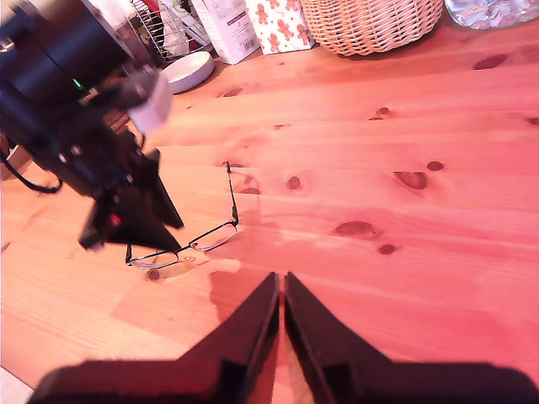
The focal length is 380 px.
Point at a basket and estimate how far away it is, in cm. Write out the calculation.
Position in the image: (349, 27)
Edges: (309, 27), (433, 27)
Size in the image = 433 - 309 = 124 px
Actual size ~ 18.6 cm
Depth = focal length * actual size / size in the image = 380 * 18.6 / 124 = 57.0 cm
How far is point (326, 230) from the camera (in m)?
0.371
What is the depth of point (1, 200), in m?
0.736
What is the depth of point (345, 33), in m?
0.565
